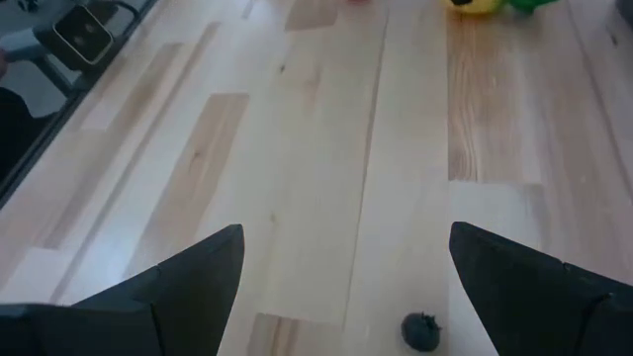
wrist frame vert delta from the gripper's centerline to the dark berry: 4.7 centimetres down
the dark berry z-depth: 12.9 centimetres
L/R of the dark berry w.r.t. gripper: right
